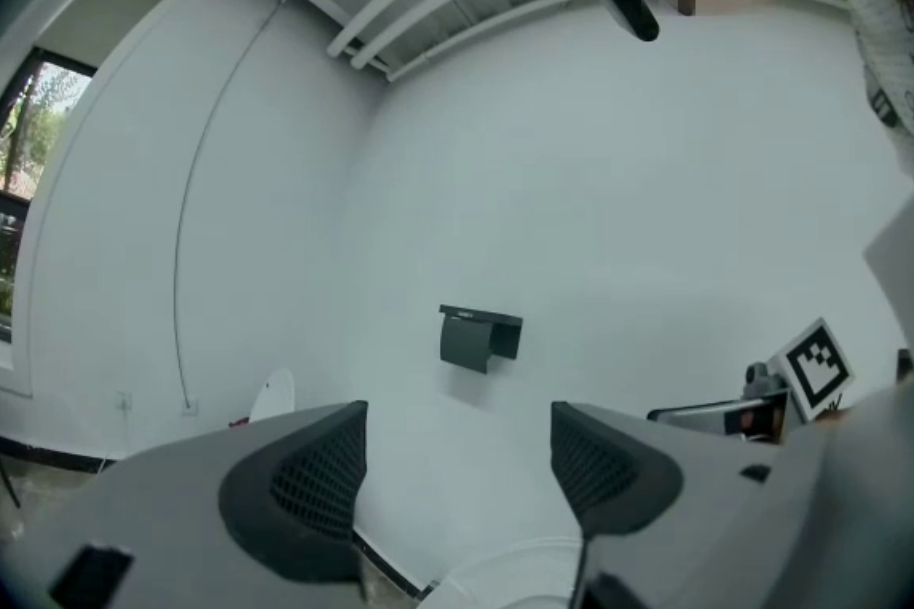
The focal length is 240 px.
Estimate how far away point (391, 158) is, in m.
1.109
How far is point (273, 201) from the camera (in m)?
1.007
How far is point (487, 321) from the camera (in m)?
0.497
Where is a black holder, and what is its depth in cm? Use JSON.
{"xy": [479, 337], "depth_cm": 50.1}
